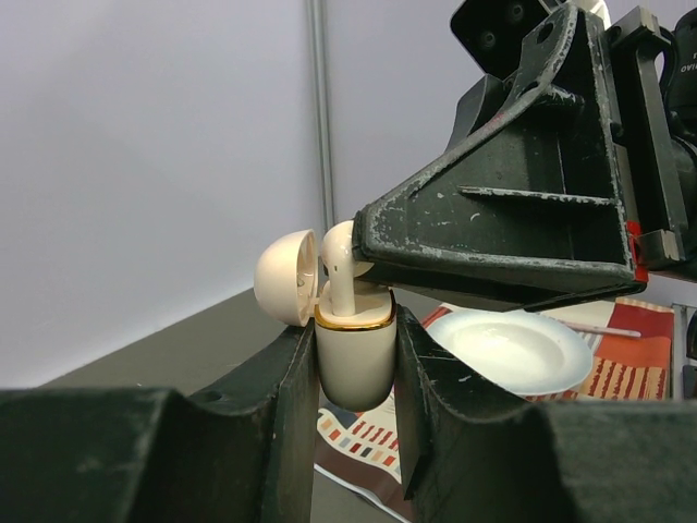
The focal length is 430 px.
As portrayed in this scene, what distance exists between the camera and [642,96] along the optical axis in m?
0.14

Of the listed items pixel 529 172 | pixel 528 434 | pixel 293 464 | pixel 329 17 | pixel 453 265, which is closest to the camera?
pixel 528 434

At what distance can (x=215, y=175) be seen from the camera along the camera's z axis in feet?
2.62

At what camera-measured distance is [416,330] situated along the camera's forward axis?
117 millimetres

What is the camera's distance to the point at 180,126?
727 mm

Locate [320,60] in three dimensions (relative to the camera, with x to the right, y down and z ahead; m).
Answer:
(-0.075, -0.455, 0.956)

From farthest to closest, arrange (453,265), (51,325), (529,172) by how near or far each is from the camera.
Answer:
(51,325) > (529,172) > (453,265)

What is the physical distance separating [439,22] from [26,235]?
76.7 centimetres

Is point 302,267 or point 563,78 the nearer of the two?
point 302,267

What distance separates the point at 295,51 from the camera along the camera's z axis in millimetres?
914

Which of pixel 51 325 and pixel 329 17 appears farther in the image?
pixel 329 17

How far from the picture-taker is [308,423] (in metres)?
0.10

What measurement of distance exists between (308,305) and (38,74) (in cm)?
64.4

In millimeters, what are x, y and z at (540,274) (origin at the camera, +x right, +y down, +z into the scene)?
(52, 3, 118)

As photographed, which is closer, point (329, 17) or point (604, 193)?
point (604, 193)

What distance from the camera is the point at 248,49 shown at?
2.670ft

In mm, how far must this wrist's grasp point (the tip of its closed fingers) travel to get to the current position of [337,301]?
40

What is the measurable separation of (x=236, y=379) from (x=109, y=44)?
28.02 inches

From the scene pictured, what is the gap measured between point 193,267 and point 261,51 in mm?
446

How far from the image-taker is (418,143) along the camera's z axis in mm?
887

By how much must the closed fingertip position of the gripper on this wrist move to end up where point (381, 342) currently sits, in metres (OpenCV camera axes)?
(0.006, 0.001, -0.041)

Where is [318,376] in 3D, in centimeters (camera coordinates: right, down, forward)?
(-1.0, 3.2, 11.8)

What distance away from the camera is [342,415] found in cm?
48.2

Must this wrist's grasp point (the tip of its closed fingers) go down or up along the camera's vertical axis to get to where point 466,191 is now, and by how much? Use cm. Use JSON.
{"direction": "up", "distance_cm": 4.0}

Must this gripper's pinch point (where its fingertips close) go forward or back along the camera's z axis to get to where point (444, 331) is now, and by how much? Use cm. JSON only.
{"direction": "forward", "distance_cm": 45.3}

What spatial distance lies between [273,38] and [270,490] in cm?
94.2

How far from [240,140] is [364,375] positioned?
31.74 inches
